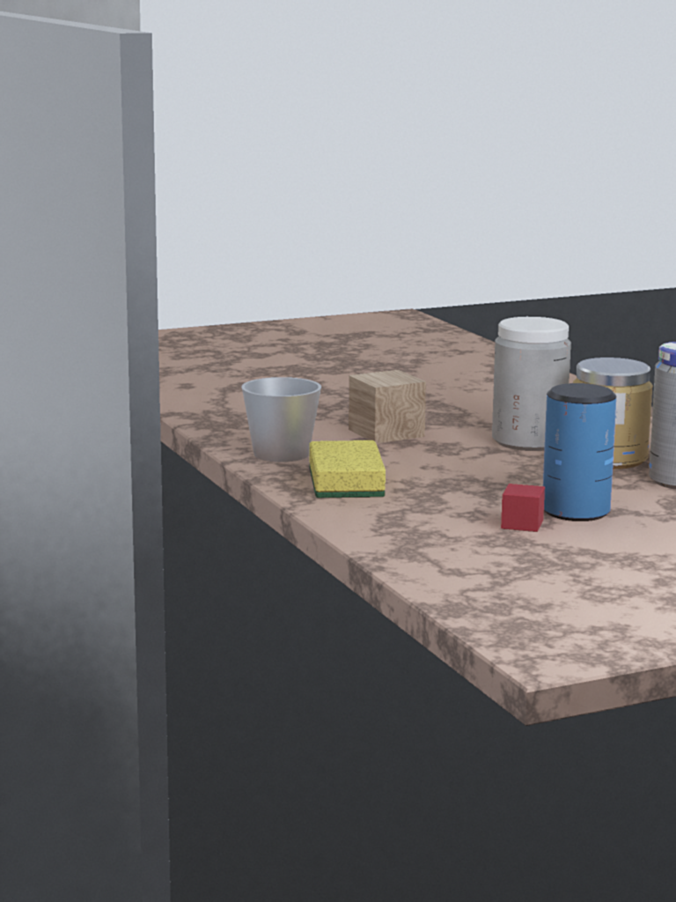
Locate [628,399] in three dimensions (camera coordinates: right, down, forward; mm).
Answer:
(302, -54, 1810)

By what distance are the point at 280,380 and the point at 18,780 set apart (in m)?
0.573

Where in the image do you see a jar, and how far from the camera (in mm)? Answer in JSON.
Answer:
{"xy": [527, 378], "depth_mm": 1872}

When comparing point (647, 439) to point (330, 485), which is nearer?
point (330, 485)

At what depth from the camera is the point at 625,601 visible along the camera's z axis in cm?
146.3

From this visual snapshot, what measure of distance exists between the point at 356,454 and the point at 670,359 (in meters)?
0.328

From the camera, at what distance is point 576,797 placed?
2880 millimetres

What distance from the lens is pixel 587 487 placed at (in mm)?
1653

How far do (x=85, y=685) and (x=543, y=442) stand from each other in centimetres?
77.1

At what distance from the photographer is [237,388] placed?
215.8 centimetres

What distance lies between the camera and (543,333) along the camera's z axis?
186.2 cm

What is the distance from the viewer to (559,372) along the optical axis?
6.165 feet

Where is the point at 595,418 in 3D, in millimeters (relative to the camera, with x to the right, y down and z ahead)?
(242, -30, 1635)

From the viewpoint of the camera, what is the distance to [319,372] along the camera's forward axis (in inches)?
88.45

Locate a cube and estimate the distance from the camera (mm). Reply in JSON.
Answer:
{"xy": [386, 406], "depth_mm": 1920}

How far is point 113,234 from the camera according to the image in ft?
3.541

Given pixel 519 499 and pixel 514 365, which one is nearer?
pixel 519 499

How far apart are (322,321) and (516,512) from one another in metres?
0.973
